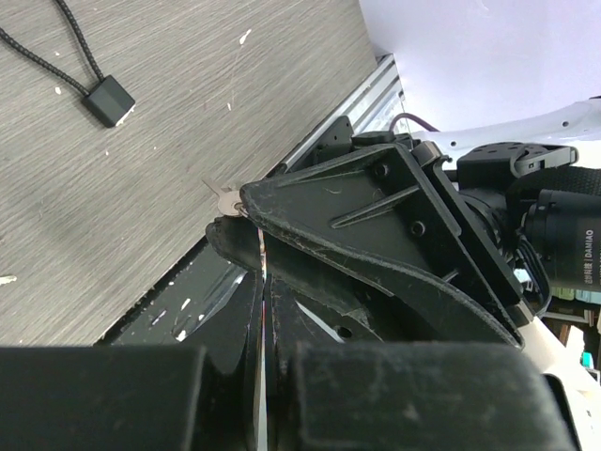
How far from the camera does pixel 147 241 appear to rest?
15.12 inches

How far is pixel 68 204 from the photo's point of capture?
0.32 metres

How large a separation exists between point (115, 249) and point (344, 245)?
0.28 meters

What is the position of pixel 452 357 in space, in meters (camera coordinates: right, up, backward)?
(0.012, -0.011, -0.034)

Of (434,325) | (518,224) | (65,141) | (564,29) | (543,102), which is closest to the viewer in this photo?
(434,325)

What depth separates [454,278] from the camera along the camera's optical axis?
0.17m

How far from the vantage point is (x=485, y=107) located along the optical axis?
73.9 centimetres

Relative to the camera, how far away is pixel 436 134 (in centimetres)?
48.3

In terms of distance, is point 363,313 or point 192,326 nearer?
point 363,313

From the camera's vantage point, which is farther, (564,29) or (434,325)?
(564,29)

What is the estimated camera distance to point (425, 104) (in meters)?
0.79

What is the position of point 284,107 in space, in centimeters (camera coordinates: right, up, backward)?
(-2.2, 15.4, -53.2)

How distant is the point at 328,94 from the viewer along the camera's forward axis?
1.996 feet

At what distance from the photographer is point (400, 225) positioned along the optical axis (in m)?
0.17

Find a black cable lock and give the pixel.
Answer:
(105, 99)

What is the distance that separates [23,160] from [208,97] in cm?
20.1

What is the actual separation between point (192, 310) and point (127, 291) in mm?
80

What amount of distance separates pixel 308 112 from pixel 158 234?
0.946 ft
